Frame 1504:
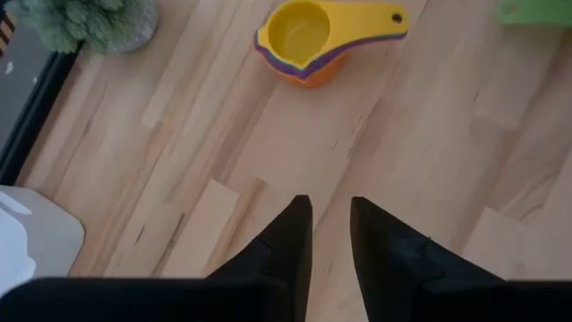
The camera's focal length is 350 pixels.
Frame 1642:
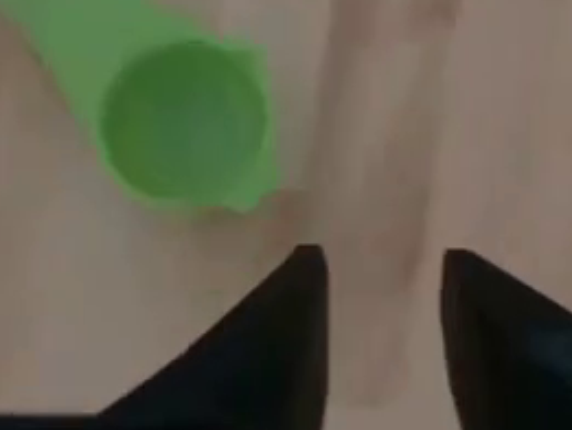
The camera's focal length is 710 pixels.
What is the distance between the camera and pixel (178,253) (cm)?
27.5 cm

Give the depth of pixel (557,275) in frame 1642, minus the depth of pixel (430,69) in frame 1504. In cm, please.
-6.6 cm

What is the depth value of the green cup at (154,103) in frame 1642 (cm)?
25.3 cm

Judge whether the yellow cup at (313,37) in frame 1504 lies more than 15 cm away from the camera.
Yes

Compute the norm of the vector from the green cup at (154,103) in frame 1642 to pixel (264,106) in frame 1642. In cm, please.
3.9 cm

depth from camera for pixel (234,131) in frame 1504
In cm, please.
40.7 cm

